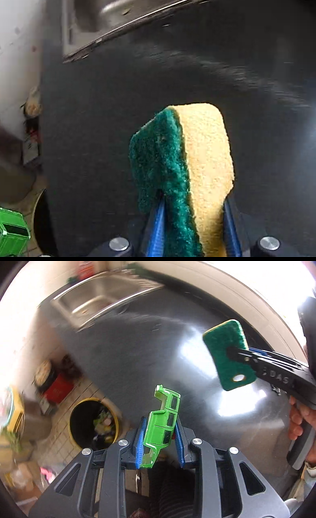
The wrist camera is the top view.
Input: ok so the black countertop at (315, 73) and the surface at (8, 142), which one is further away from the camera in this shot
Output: The surface at (8, 142)
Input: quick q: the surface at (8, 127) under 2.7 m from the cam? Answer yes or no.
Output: Yes
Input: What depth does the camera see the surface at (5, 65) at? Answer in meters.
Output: 1.07 m
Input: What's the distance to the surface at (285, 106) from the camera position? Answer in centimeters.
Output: 25 cm
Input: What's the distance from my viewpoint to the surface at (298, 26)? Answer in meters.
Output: 0.31 m
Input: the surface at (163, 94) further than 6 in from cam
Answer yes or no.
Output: Yes
